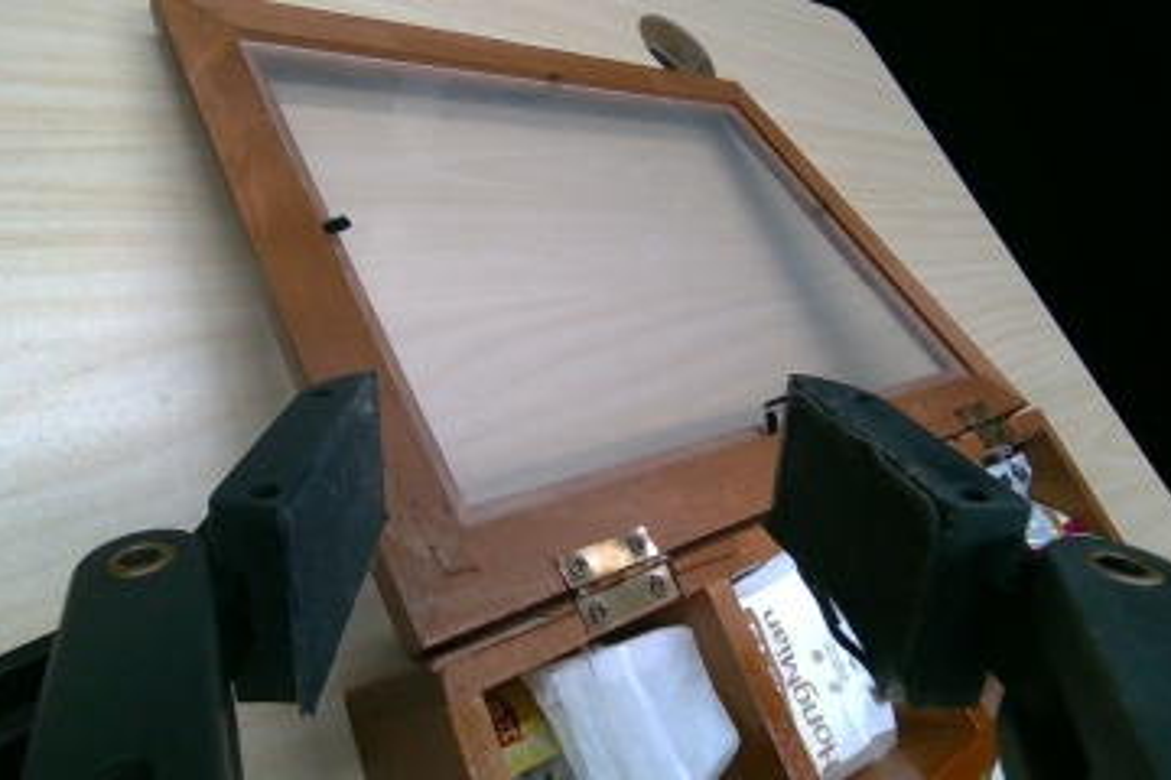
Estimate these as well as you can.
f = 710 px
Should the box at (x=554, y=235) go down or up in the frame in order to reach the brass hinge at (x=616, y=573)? down
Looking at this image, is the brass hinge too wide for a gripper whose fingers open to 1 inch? no
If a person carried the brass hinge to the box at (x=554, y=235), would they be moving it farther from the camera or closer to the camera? farther
